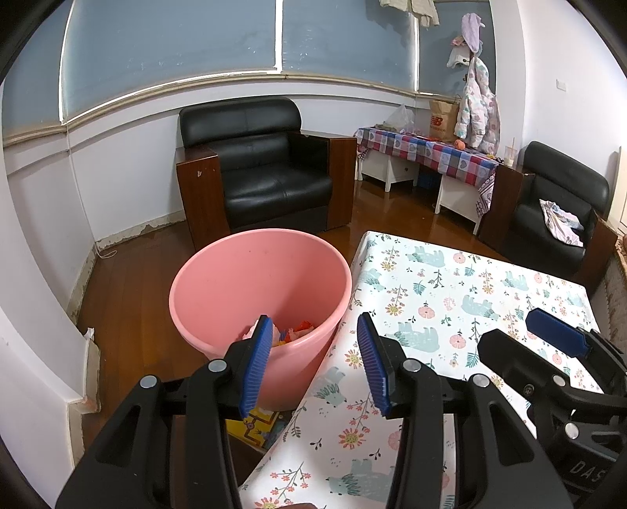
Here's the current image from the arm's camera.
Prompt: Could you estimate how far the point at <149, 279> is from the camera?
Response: Looks like 41.1 in.

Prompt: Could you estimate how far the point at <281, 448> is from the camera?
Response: Looks like 5.9 in.

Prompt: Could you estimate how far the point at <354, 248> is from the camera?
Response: Looks like 50.3 in.

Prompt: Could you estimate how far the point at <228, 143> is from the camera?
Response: Looks like 49.3 in.

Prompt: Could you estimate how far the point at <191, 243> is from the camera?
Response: Looks like 51.8 in.

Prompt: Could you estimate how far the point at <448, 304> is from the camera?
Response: Looks like 11.4 in.

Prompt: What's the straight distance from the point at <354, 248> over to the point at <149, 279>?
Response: I get 43.9 in.

